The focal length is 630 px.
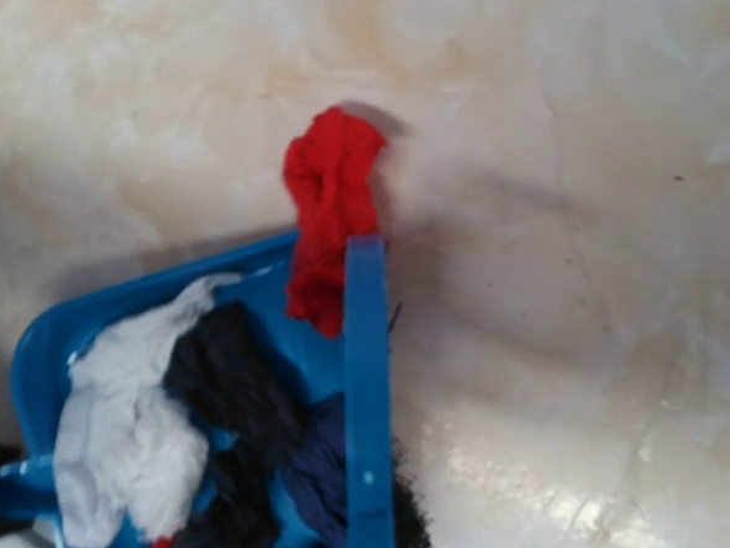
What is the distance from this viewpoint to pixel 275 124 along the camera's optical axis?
0.191 m

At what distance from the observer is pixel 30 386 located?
19.1cm

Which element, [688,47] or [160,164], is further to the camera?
[160,164]

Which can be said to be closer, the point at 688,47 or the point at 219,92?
the point at 688,47

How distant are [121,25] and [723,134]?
19.7 cm

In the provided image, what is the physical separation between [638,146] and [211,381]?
0.144m

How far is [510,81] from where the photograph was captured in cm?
17.6

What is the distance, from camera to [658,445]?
0.173 m

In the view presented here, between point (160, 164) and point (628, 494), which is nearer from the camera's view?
point (628, 494)

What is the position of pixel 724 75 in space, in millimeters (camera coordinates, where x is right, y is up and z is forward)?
(104, 57, 162)

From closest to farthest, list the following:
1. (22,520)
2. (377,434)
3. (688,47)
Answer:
1. (377,434)
2. (688,47)
3. (22,520)

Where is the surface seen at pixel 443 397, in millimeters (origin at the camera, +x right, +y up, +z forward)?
(23, -37, 186)

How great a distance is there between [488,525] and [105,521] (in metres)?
0.125

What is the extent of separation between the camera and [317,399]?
0.189 meters

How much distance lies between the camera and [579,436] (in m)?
0.178

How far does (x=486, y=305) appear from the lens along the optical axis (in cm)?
18.2

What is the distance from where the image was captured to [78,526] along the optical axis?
188mm

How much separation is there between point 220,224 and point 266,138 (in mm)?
31

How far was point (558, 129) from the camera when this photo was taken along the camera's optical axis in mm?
174

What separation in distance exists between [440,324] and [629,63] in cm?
9.5

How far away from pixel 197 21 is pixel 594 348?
16.2cm

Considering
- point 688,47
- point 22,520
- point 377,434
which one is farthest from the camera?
point 22,520

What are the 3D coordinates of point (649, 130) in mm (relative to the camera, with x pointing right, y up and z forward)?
(82, 41, 168)
